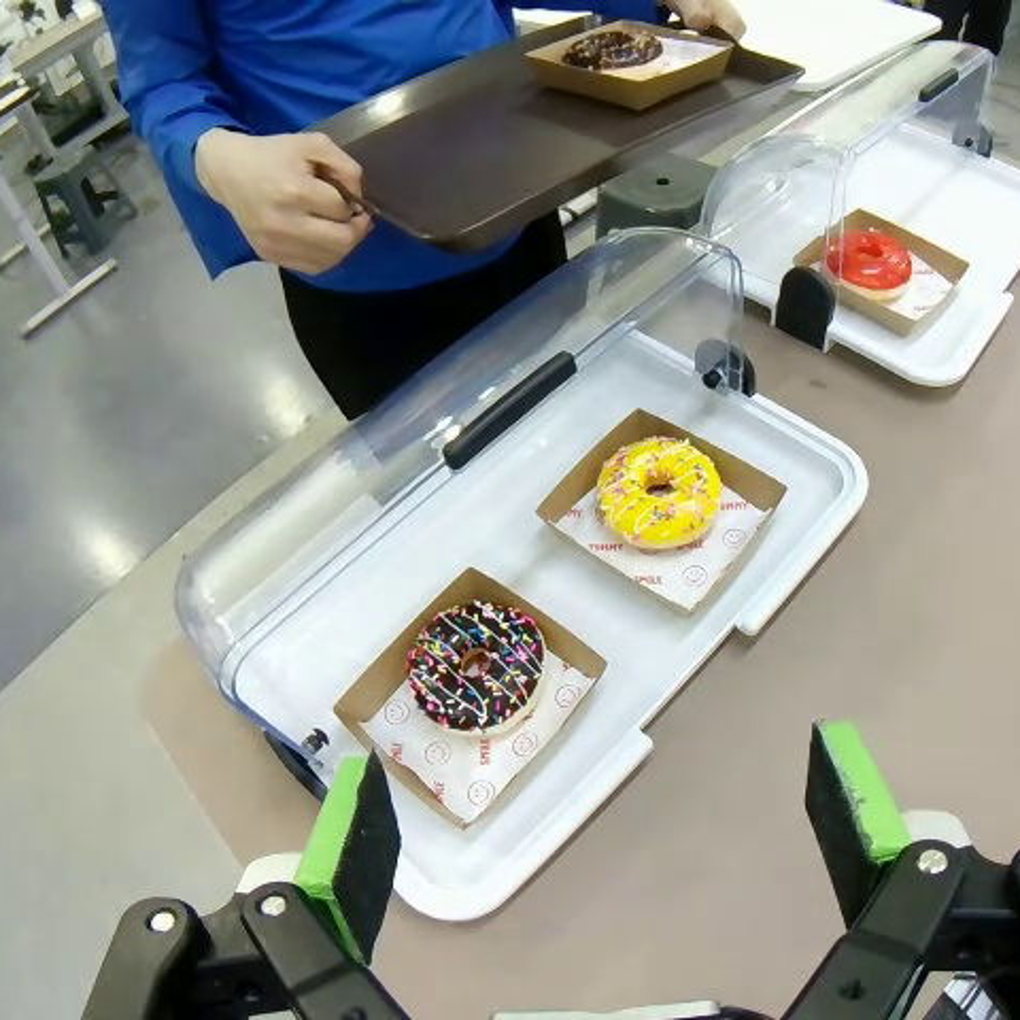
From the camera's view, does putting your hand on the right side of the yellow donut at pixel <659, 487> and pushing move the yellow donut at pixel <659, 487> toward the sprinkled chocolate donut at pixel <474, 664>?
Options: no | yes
yes
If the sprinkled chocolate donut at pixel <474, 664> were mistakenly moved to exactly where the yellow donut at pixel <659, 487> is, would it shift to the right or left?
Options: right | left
right
